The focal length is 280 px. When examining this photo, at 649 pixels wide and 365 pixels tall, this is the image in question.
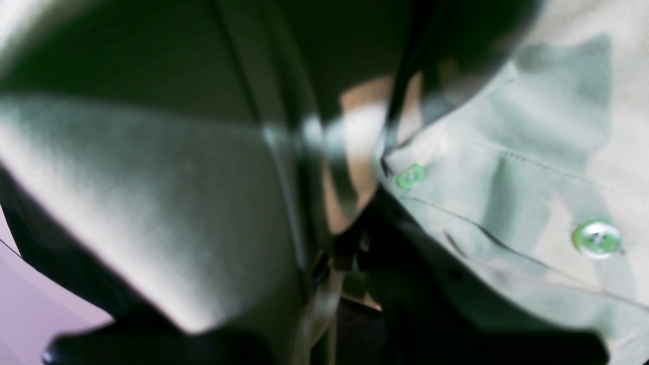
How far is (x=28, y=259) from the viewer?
0.393 metres

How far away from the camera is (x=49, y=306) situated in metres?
0.435

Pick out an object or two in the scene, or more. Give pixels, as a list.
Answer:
- T-shirt (507, 168)
